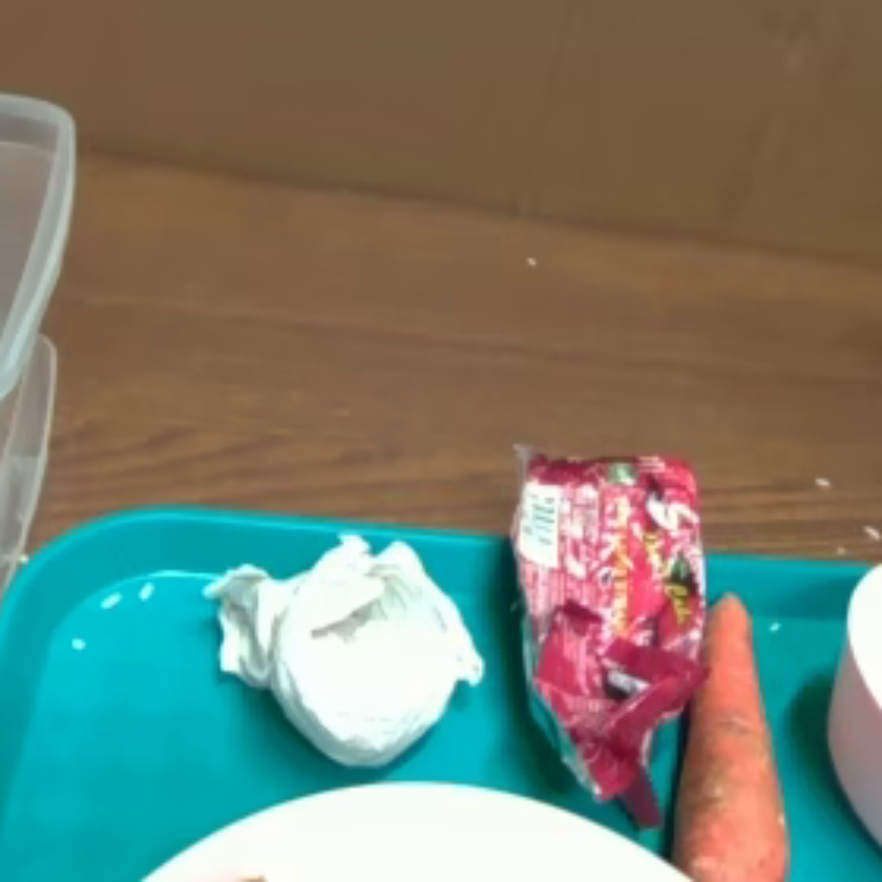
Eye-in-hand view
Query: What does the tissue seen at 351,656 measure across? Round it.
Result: Approximately 6cm.
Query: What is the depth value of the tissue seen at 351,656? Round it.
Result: Depth: 28cm.
